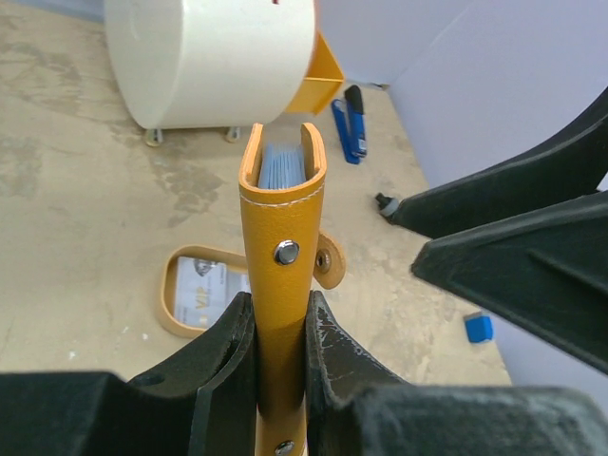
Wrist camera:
**Need the farther of point column 528, row 317 and point column 3, row 76 from the camera.**
Point column 3, row 76.

**Camera-to-point column 155, row 176 range?**
About 54.2 cm.

**Estimate the distance that separates point column 3, row 76 and point column 155, row 176.**
About 20.8 cm.

**Quick one: point column 510, row 408 or point column 123, row 335, which is farther out from the camera?**
Point column 123, row 335.

**Work out how much farther point column 537, row 377 lies from the camera than point column 174, row 161 does.**
About 16.7 cm.

**Point column 528, row 317 is how far from point column 510, row 408?**
About 12.0 cm.

**Find the distance between point column 537, row 377 and point column 174, row 161.**
About 72.9 cm.

